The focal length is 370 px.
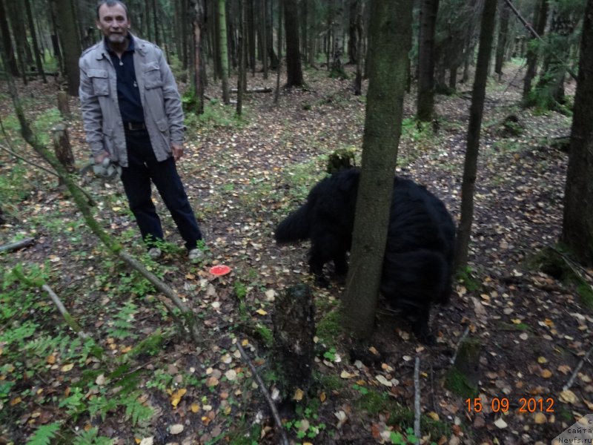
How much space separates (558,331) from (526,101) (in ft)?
34.7

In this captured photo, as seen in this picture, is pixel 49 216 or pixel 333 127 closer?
pixel 49 216

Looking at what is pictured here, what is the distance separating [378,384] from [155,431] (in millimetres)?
1628

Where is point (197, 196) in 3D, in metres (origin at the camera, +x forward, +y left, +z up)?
(6.07, 1.62, 0.42)

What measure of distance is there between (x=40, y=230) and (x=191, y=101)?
6273 mm

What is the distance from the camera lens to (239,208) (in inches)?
228

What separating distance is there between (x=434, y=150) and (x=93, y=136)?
23.6ft

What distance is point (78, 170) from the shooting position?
21.1 feet

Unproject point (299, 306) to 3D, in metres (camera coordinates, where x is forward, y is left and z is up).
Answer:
(2.38, -0.02, -0.54)

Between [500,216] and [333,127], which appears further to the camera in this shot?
[333,127]

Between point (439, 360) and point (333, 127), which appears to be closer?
point (439, 360)

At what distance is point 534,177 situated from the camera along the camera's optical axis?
275 inches

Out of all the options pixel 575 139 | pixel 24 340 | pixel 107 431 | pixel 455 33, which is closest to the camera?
pixel 107 431

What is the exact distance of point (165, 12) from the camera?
31.4 m

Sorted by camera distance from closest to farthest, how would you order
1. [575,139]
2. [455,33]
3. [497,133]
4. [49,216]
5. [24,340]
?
[24,340]
[575,139]
[49,216]
[497,133]
[455,33]

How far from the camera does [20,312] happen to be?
3289 millimetres

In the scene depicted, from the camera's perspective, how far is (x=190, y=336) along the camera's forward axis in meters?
3.07

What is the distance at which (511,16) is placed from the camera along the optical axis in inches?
716

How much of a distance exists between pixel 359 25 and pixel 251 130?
42.3 feet

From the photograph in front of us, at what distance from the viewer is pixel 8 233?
187 inches

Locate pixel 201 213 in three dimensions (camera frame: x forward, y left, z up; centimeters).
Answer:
(550, 141, 14)

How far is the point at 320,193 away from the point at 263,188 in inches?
109

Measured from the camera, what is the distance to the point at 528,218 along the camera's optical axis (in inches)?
222
